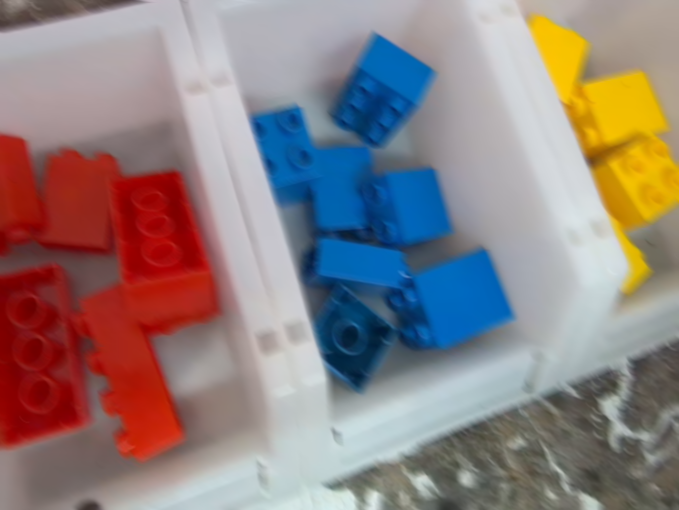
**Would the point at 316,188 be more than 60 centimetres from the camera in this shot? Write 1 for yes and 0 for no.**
0

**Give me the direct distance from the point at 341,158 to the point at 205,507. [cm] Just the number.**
15.4

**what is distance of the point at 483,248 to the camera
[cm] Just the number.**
24.9

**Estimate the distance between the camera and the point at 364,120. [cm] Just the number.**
26.2

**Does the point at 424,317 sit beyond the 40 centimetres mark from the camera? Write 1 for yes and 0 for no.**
0

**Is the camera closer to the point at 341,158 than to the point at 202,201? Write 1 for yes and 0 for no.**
0

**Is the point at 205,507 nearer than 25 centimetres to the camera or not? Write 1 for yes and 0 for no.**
1

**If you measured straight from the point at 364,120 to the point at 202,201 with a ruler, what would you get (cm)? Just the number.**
10.2

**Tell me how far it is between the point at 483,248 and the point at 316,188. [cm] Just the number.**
8.0

